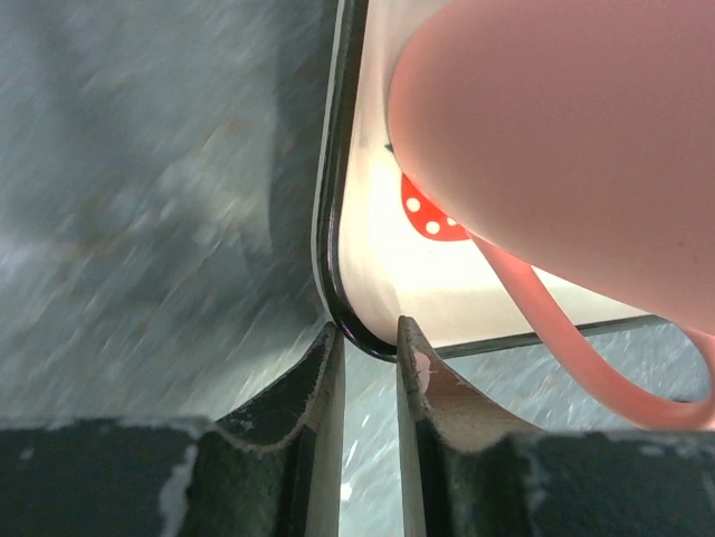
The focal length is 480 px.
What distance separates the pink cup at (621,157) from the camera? 7.8 cm or so.
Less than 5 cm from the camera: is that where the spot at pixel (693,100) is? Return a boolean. false
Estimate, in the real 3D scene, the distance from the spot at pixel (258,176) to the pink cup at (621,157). Around 8.5 cm, point to point.
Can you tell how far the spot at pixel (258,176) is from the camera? Approximately 12.6 cm.
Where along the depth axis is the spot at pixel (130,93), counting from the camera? I'd estimate 10.6 cm.
